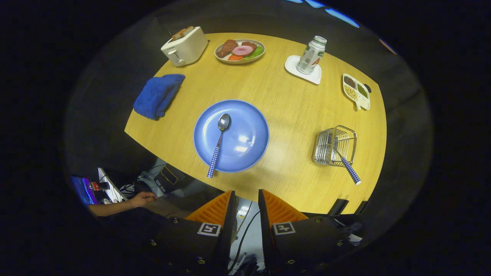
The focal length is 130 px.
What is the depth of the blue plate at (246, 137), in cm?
35.9
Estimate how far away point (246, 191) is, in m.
0.333
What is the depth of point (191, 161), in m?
0.353
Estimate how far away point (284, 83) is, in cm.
36.6
